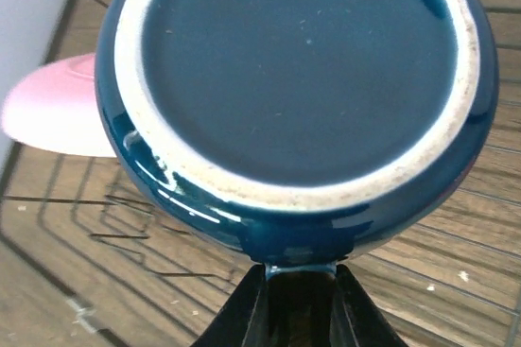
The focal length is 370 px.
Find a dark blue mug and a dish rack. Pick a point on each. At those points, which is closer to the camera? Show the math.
Dark blue mug: pixel (298, 78), depth ≈ 7.0 cm
Dish rack: pixel (155, 249), depth ≈ 36.6 cm
Depths: 7.0 < 36.6
Answer: dark blue mug
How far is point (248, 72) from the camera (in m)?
0.07
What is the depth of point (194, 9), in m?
0.07
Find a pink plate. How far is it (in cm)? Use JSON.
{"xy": [50, 113], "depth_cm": 18.9}
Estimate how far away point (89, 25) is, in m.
0.50
